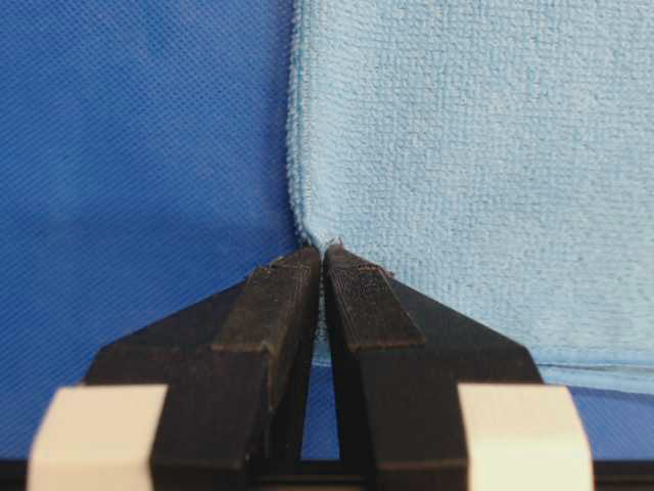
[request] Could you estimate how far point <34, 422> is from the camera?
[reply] 0.152 m from the camera.
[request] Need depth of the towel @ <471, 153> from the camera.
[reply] About 0.166 m.
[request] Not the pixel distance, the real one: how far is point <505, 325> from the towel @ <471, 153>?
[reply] The distance is about 0.045 m.
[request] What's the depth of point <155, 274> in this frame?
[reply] About 0.151 m from the camera.
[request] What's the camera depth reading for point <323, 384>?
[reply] Approximately 0.168 m.
